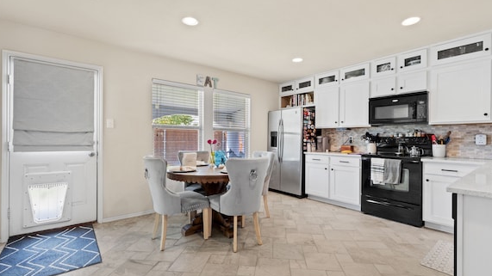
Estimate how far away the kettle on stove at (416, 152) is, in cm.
332.5
